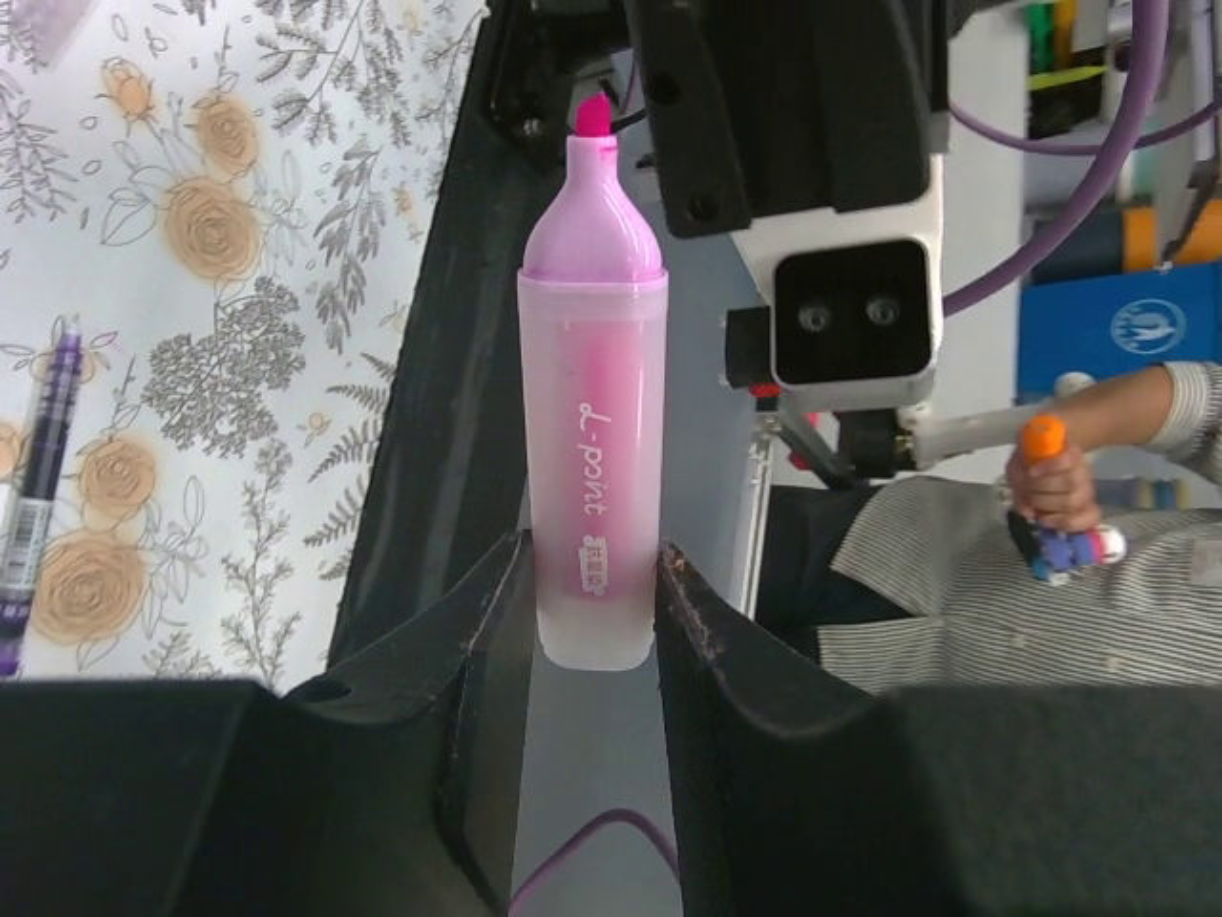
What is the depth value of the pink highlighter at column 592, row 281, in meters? Around 0.112m.
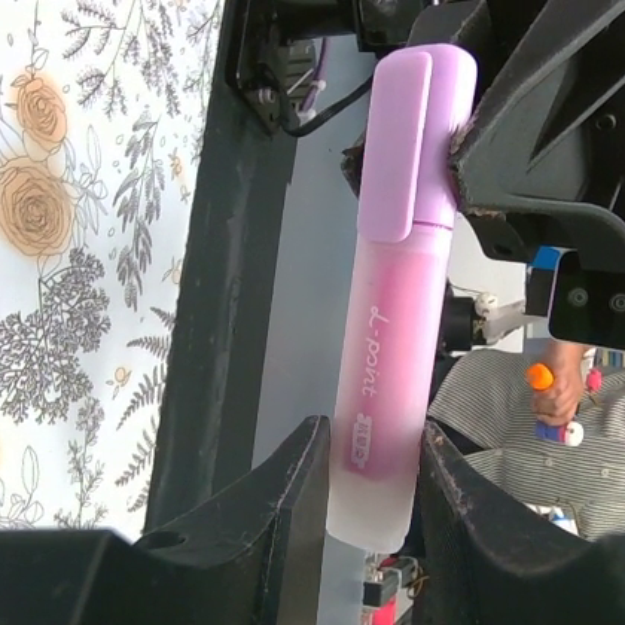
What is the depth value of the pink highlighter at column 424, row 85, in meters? Around 0.125m.
